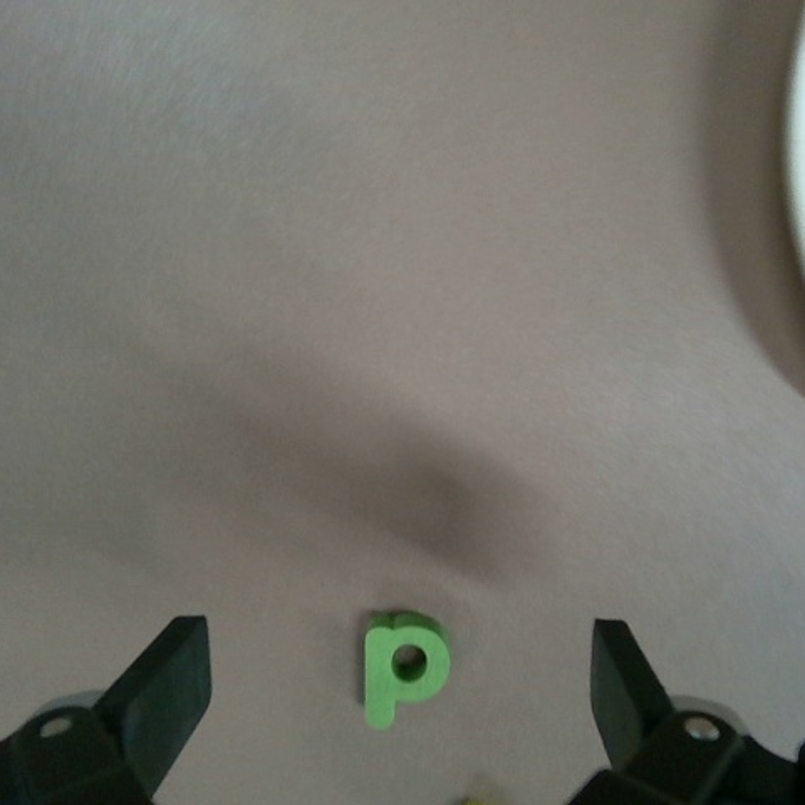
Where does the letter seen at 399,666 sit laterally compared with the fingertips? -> 0.002m to the left
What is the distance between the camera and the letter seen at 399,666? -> 0.191m
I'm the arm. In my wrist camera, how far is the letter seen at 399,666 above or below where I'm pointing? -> 0.016m down
